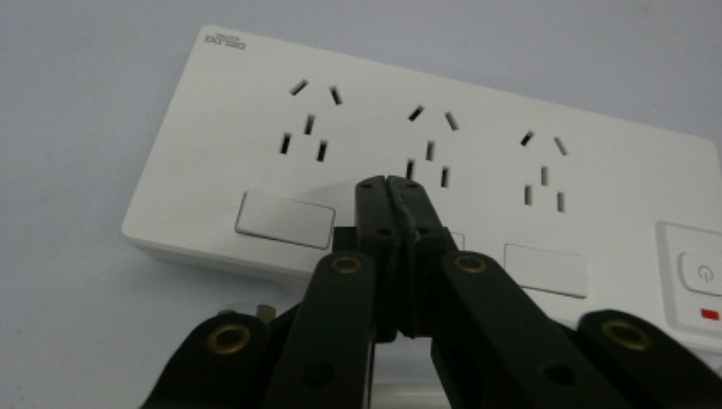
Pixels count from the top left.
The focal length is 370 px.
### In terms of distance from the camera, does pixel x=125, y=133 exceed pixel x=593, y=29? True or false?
false

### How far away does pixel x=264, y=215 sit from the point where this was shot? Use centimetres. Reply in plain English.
About 11.8 centimetres.

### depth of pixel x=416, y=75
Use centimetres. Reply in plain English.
It's roughly 14.4 centimetres from the lens.

